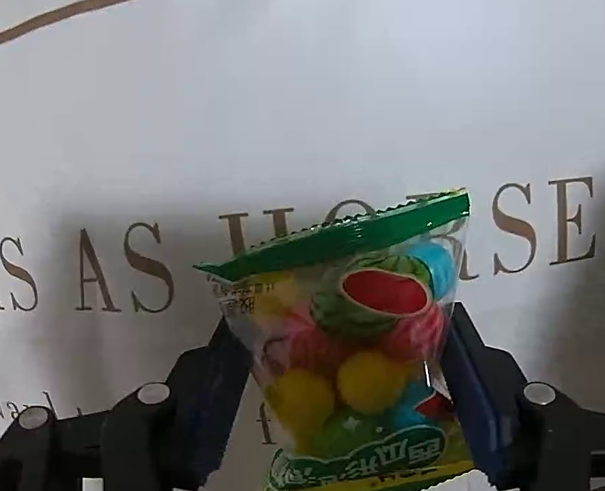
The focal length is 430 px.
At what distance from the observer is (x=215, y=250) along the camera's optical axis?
0.410 ft

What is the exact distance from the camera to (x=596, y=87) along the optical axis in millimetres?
107

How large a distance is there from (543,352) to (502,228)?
0.048 meters

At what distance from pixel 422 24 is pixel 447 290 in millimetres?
76

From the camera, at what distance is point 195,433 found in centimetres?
7.3

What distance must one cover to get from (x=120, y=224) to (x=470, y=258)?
107 mm

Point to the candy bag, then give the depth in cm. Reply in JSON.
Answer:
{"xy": [365, 356], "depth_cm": 8.6}

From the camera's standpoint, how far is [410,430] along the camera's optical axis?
3.49 inches

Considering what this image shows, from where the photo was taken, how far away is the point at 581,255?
11.9 centimetres

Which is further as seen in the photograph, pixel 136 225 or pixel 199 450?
pixel 136 225

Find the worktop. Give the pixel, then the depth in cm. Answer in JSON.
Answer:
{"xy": [271, 88], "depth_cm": 11.4}

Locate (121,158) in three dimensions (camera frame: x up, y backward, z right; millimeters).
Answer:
(25, -121, -55)

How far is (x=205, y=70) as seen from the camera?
11.4cm

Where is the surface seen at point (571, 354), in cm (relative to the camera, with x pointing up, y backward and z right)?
(-4.1, -12.6, 9.3)

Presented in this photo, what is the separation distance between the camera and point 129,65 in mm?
114

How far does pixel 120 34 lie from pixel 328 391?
11.6cm

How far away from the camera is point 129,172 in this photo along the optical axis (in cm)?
12.1

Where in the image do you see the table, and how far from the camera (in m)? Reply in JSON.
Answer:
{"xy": [341, 60], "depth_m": 0.111}

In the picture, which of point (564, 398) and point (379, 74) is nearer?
point (564, 398)

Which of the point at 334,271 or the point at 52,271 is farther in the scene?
the point at 52,271
